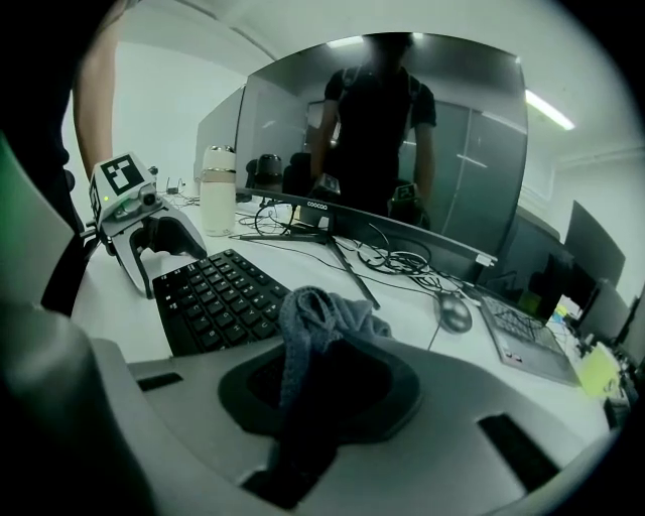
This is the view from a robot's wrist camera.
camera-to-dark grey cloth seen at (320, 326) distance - 9.6 centimeters
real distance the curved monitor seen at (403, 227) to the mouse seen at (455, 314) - 14.8 centimeters
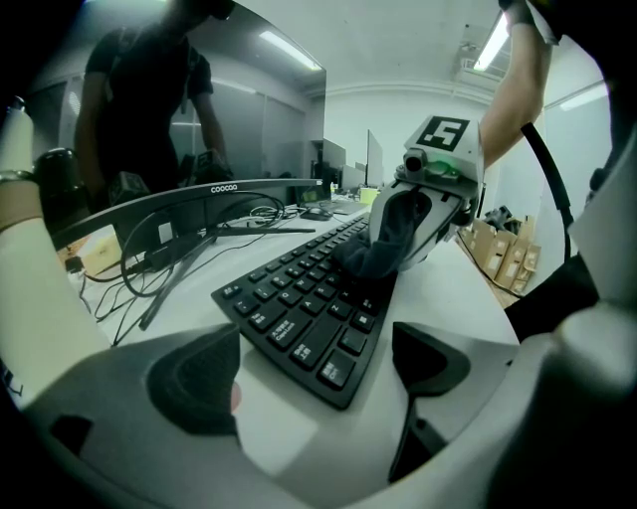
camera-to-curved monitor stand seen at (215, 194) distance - 18.0 centimeters
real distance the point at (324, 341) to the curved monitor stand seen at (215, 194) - 22.7 centimeters
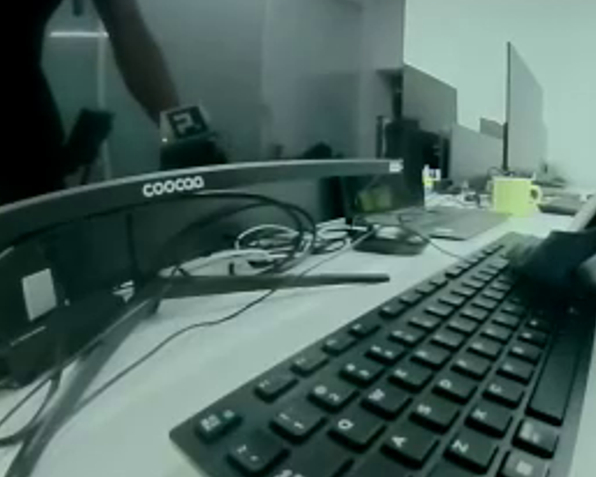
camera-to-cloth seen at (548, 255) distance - 20.7 centimeters
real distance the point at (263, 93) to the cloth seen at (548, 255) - 25.1 centimeters
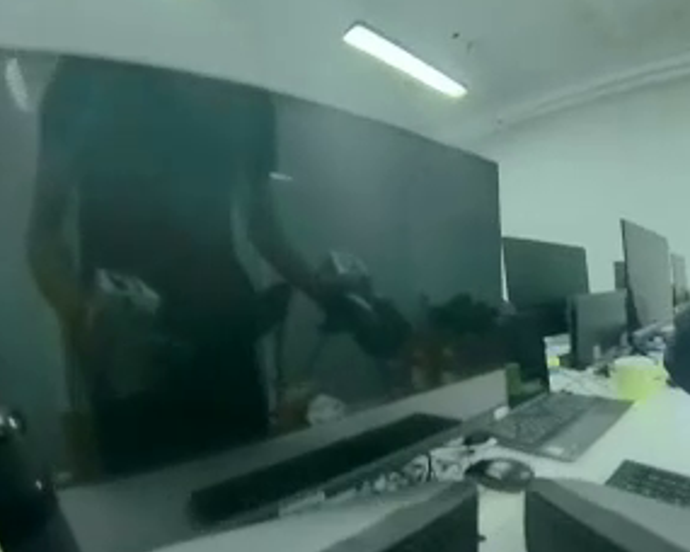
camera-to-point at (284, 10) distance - 273.5 centimeters
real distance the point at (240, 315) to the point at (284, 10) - 324.9 centimeters
